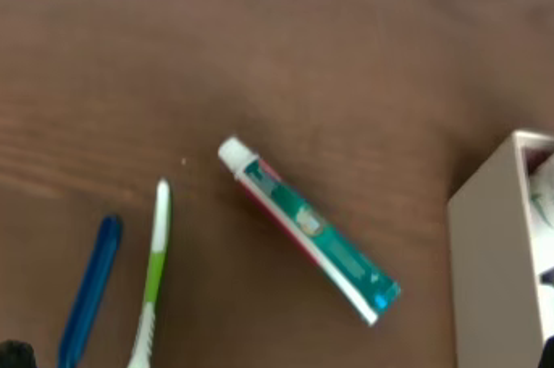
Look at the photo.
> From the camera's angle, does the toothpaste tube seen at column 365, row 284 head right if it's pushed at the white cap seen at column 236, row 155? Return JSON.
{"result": "no"}
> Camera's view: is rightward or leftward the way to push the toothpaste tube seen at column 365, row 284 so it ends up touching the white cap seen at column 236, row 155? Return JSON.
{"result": "leftward"}
